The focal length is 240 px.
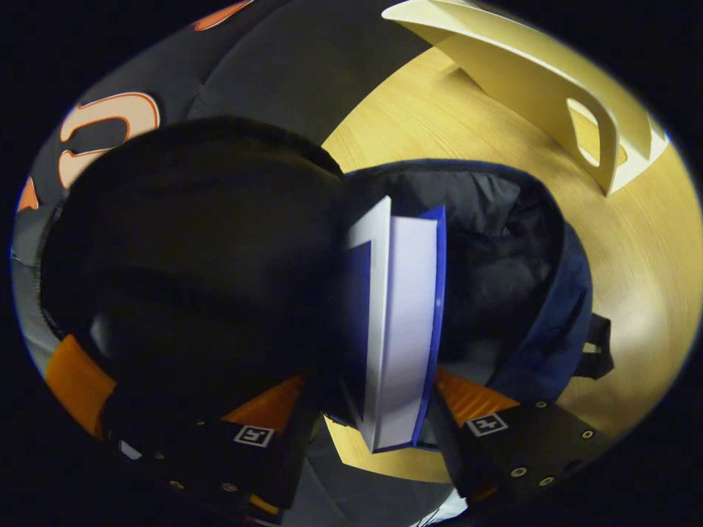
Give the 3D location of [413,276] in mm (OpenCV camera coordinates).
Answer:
(23, 5, 85)

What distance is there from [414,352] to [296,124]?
1.654 feet

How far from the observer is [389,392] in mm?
82

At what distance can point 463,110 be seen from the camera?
222 mm

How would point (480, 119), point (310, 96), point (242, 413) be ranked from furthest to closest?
point (310, 96) > point (480, 119) > point (242, 413)

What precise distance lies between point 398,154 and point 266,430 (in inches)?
14.77

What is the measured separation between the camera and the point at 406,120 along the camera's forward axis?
30.4 cm

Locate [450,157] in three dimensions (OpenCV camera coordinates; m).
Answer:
(0.123, -0.151, 0.247)

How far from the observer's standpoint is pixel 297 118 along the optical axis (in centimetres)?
38.3

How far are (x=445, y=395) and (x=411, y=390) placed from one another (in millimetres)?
16

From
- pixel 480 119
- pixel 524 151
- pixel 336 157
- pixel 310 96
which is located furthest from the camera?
pixel 336 157

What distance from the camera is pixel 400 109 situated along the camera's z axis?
0.31m

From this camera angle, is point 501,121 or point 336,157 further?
point 336,157

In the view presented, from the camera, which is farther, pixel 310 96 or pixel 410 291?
pixel 310 96

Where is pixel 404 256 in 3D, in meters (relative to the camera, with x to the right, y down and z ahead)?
(0.019, -0.003, 0.084)

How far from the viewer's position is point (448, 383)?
0.280 ft

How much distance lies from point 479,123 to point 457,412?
1.054 feet

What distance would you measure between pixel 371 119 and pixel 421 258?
41.7 cm

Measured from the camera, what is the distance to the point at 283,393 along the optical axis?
0.312 feet

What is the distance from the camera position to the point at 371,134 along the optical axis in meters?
0.36

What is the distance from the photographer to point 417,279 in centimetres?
8.5

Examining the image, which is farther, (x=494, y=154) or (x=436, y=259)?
(x=494, y=154)

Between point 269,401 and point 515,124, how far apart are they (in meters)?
0.35
